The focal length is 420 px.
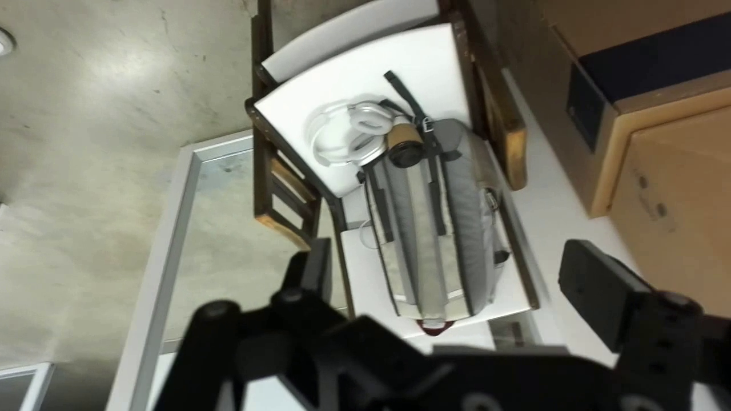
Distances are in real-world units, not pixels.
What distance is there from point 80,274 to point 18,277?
31.4cm

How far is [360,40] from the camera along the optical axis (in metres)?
0.932

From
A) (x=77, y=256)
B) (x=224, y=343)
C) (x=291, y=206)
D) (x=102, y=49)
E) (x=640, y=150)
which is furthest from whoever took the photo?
(x=77, y=256)

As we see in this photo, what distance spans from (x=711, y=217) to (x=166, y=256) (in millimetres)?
1462

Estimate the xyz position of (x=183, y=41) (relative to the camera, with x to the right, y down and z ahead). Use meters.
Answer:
(-0.619, -0.557, 1.414)

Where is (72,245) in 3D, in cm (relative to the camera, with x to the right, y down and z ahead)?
(-153.8, 20.3, 219.6)

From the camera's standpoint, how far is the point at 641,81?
782mm

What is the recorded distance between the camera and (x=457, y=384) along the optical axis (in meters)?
0.076

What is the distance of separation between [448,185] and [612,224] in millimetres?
431

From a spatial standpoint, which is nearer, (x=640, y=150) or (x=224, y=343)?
(x=224, y=343)

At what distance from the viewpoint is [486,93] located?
0.823 meters

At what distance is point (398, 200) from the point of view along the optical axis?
1.068 m

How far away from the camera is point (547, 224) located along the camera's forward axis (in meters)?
1.092

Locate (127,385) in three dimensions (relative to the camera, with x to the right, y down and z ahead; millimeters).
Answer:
(-677, 506, 1185)

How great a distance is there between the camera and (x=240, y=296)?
268.0 centimetres

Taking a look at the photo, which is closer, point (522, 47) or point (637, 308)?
point (637, 308)

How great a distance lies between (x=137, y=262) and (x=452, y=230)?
6.796 feet

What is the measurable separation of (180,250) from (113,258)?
1.146 metres

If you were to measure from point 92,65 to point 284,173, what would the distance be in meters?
0.964

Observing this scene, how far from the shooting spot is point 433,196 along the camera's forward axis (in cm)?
101.1

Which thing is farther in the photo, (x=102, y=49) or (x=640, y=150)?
(x=102, y=49)

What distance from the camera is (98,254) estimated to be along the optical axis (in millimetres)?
2289

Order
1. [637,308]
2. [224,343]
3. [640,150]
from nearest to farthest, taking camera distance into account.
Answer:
[224,343] → [637,308] → [640,150]
